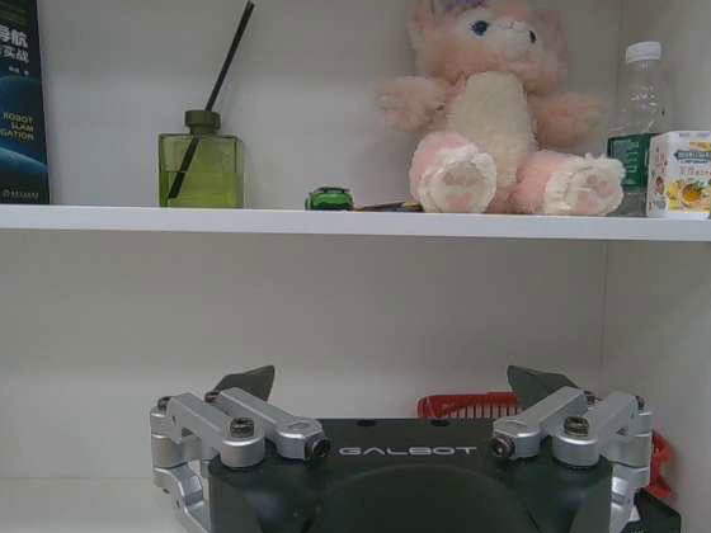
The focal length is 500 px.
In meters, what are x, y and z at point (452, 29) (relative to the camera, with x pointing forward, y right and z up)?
(0.528, 0.104, 0.253)

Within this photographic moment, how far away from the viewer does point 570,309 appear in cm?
64.5

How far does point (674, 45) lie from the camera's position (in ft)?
1.673

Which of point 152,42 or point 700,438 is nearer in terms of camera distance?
point 700,438

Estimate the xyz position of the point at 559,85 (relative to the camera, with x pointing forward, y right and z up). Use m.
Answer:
(0.563, 0.233, 0.207)

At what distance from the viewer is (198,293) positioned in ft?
2.068

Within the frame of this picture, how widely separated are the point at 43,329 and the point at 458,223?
0.539 m

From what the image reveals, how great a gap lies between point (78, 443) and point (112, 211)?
0.409 meters

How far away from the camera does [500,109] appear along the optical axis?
1.652ft

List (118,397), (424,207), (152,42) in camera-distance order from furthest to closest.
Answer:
(118,397) > (152,42) > (424,207)

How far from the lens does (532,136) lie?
51.4cm

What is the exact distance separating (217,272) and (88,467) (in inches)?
11.96

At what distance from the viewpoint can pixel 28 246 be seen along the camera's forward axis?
2.034ft

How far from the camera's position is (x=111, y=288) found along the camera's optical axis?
24.69 inches

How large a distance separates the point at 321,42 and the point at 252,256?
0.276m

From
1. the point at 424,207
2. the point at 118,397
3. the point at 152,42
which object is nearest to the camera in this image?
the point at 424,207

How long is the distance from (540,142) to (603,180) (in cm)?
12.2

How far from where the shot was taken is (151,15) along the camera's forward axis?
59.5 cm

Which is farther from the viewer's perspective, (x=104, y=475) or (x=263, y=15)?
(x=104, y=475)

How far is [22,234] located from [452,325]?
21.44 inches

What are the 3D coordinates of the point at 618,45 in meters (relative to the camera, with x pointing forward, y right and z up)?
(0.609, 0.328, 0.276)

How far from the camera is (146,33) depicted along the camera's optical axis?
597mm

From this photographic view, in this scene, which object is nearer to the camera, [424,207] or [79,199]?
[424,207]
